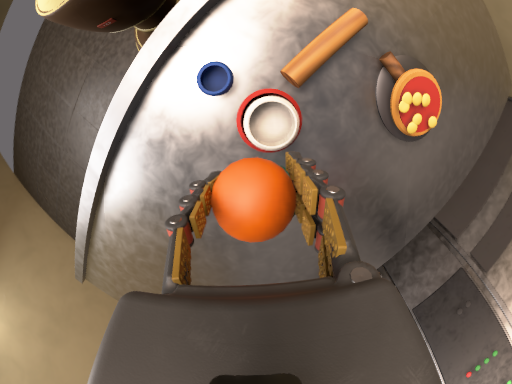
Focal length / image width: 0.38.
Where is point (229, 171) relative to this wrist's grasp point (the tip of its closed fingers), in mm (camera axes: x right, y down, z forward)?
(-16, -8, -31)

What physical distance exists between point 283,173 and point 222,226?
0.060 meters

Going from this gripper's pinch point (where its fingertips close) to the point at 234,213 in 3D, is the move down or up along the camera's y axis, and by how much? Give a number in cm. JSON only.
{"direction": "down", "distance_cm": 2.1}

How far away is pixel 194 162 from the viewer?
47.8 centimetres

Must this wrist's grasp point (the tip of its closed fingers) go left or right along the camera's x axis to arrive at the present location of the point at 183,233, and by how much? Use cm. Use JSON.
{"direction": "left", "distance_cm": 3.8}

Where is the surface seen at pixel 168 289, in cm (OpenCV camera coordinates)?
(-3.8, 4.2, 7.0)

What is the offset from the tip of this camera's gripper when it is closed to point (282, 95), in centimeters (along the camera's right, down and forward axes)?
(5.7, -19.3, 19.4)

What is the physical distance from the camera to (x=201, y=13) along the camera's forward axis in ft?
0.947

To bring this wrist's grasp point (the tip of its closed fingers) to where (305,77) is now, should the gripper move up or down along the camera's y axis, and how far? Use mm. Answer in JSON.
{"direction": "up", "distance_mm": 232}

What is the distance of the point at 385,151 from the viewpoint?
47.3cm

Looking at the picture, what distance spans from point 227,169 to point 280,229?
0.195ft

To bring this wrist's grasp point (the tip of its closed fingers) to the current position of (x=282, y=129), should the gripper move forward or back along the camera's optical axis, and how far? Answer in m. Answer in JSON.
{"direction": "forward", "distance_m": 0.221}

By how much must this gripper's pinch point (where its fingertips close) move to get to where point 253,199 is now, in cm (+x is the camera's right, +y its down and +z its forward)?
(0.1, 1.1, -4.4)

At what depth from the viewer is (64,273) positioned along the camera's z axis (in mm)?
1290

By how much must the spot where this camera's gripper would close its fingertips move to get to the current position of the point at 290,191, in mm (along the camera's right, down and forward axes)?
(28, 6, -30)

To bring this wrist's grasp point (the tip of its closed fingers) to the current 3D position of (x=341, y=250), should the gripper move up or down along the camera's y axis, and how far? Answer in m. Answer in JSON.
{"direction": "down", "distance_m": 0.029}

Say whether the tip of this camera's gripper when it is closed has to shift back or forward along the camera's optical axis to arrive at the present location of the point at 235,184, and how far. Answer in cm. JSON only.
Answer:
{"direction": "back", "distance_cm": 4.0}

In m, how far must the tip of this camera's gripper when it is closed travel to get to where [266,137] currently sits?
0.254

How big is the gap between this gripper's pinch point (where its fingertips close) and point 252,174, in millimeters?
39

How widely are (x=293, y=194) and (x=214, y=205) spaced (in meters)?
0.059
